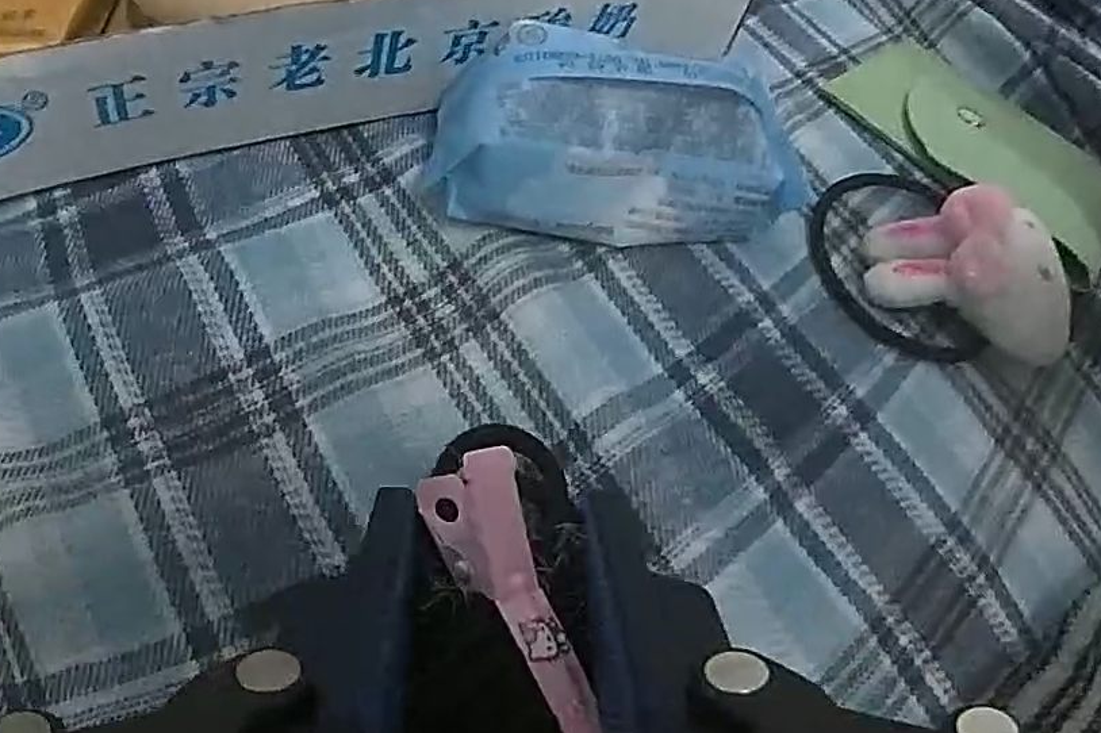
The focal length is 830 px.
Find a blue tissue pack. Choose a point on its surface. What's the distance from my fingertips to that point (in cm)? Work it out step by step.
Where the fingertips would meet: at (499, 515), depth ≈ 13.1 cm
Blue tissue pack: at (617, 145), depth ≈ 16.2 cm
Ahead = object depth − fingertip depth = 16.2 − 13.1 = 3.1 cm
Right of the fingertips ≈ 2.3 cm
Down from the fingertips ≈ -6.5 cm
Straight-line distance = √(ahead² + right² + down²) = √(3.1² + 2.3² + (-6.5)²) = 7.6 cm
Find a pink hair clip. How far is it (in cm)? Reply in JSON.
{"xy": [570, 699], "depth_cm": 10.0}
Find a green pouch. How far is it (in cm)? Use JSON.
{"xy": [1029, 165], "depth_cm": 20.8}
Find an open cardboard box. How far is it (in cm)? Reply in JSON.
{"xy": [286, 98], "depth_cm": 16.9}
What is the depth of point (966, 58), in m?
0.25
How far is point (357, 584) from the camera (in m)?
0.10
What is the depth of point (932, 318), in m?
0.18
